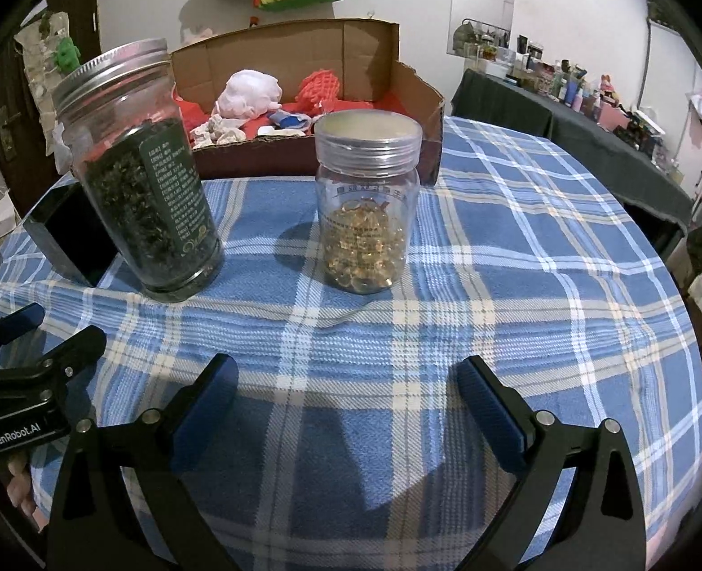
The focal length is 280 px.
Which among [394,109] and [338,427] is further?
[394,109]

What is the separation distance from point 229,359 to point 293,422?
35 millimetres

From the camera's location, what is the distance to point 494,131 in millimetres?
329

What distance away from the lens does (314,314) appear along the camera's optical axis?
12.7cm

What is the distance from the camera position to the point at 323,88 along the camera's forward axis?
0.29 meters

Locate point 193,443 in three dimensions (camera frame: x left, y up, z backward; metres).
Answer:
(0.047, -0.048, -0.064)

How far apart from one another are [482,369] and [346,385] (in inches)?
2.10

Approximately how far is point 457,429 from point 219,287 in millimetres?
132

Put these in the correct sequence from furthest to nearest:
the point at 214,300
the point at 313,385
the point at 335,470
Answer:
the point at 214,300, the point at 313,385, the point at 335,470

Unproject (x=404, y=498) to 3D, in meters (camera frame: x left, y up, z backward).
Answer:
(-0.020, -0.077, -0.077)

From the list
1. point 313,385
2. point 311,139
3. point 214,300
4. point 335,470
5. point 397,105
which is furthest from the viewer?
point 397,105

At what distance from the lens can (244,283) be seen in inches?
5.45

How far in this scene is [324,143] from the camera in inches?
3.46

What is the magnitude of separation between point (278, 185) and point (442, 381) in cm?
16.2

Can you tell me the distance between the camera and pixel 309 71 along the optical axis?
319 mm

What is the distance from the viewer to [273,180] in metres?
0.19

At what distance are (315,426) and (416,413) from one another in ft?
0.13

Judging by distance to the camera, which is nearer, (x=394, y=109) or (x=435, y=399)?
(x=435, y=399)

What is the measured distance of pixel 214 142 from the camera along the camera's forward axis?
22.4 cm

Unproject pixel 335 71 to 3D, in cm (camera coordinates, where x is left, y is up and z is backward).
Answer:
(2.1, 31.5, -32.1)

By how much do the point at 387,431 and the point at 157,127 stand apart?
14.9 centimetres

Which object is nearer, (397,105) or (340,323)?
(340,323)

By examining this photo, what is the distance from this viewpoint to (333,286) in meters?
0.14
